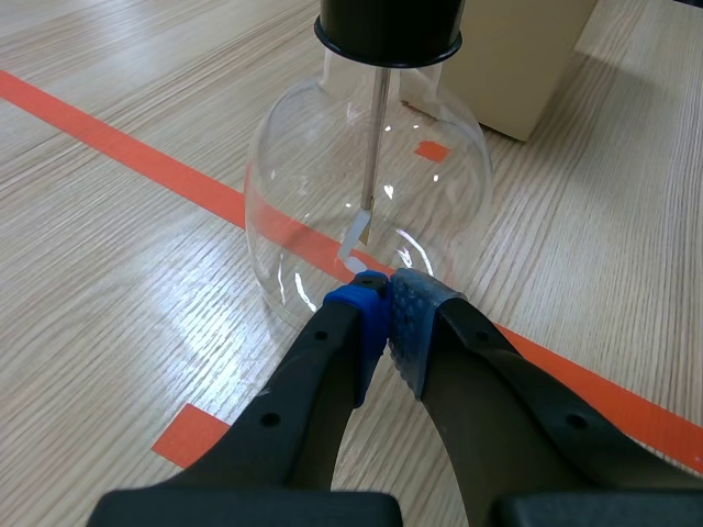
**Question:** Give me the depth of point x=274, y=403. I need it in m.
**Answer:** 0.071

**Question:** If you stretched a string from point x=512, y=52 straight to point x=573, y=56, how long would it be in m?
**Answer:** 0.169

**Question:** Roughly how much farther back than point x=400, y=164 is point x=93, y=243 in m?
**Answer:** 0.075

**Question:** Depth of point x=163, y=199 from the viewer in m?
**Answer:** 0.228

